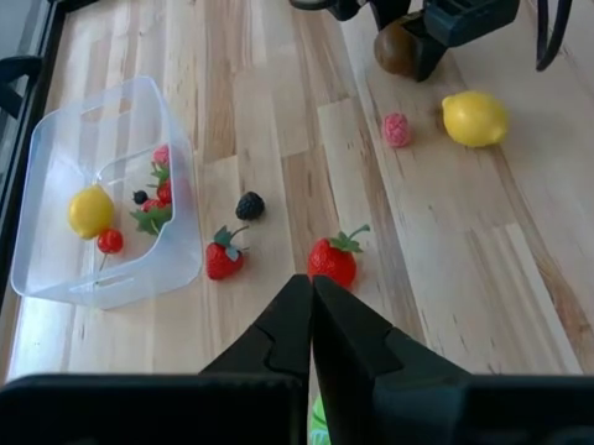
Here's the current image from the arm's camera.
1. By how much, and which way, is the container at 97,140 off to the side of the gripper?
22.8 cm to the left, approximately.
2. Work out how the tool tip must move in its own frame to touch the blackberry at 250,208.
The TCP reaches the blackberry at 250,208 after a tool-frame translation of 3.7 cm to the left, 4.9 cm down and 23.7 cm forward.
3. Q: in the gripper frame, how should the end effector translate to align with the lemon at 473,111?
That's 13.8 cm to the right and 3.4 cm up.
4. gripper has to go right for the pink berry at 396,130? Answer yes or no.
Yes.
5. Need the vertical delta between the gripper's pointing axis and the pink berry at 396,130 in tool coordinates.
Offset is 1.6 cm up.
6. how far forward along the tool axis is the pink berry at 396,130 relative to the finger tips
Something like 25.2 cm.
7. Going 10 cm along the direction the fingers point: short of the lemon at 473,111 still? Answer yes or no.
Yes.
